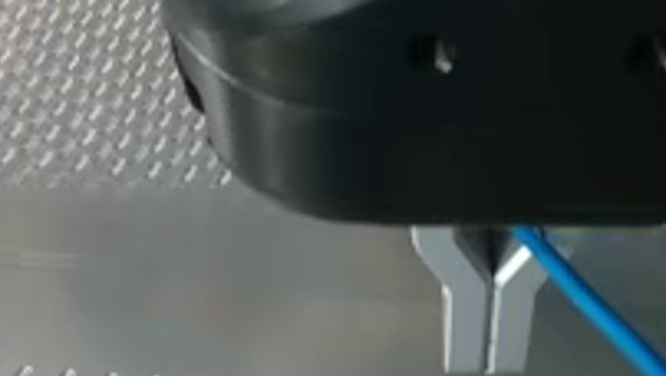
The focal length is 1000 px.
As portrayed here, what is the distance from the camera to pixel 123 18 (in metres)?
0.665

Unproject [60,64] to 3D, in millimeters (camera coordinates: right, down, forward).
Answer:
(-163, -73, 634)

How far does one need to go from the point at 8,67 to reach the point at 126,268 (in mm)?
169

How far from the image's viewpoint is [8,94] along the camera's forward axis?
0.615 metres

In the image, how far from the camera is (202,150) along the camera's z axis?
59.4cm

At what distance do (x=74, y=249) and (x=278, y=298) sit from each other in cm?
11.1

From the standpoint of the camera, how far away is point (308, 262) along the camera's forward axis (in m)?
0.545

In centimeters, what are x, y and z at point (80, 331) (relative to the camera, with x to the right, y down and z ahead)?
(-12.6, 7.2, 50.8)

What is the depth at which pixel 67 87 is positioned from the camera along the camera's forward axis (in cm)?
62.2

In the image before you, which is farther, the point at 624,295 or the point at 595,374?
the point at 624,295

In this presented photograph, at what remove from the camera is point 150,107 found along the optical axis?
0.615m

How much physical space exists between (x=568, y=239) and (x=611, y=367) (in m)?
0.086

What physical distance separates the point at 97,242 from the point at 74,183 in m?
0.044

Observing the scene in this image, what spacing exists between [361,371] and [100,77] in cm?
25.4

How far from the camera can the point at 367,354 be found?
0.508 meters

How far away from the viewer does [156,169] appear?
58.2 cm

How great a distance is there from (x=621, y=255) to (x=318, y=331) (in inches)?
7.13

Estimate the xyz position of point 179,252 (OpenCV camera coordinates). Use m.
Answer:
(-0.082, 0.035, 0.545)

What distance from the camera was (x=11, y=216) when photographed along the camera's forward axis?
55.5 centimetres
